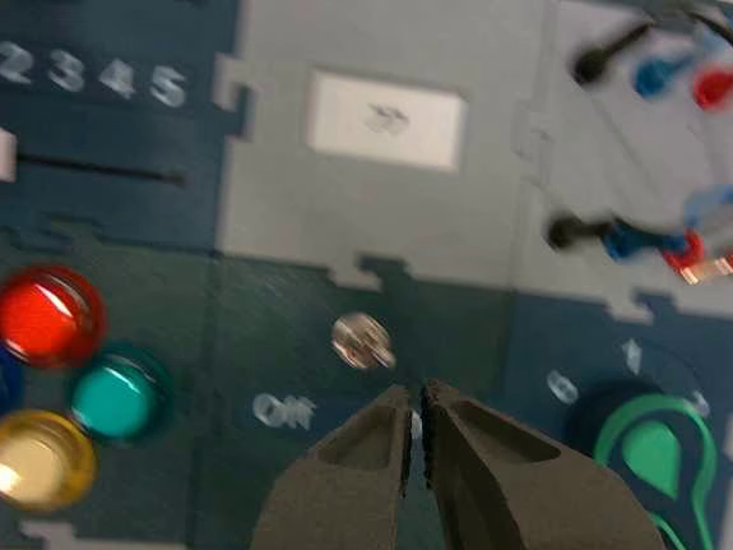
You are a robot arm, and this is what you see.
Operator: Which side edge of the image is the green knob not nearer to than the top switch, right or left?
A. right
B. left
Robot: B
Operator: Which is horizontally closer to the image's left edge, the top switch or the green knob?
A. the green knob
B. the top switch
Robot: B
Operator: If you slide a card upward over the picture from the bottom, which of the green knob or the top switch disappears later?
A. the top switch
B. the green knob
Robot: A
